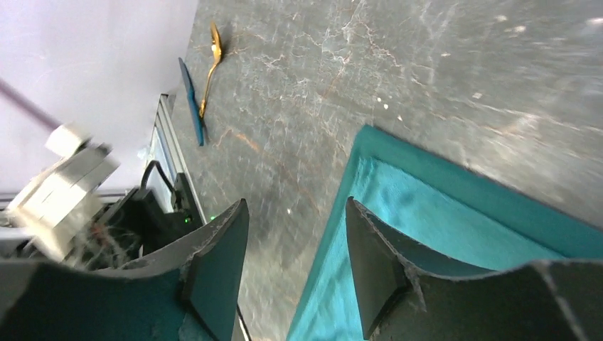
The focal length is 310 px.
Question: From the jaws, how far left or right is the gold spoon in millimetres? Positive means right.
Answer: -103

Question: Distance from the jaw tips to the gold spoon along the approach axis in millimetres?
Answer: 283

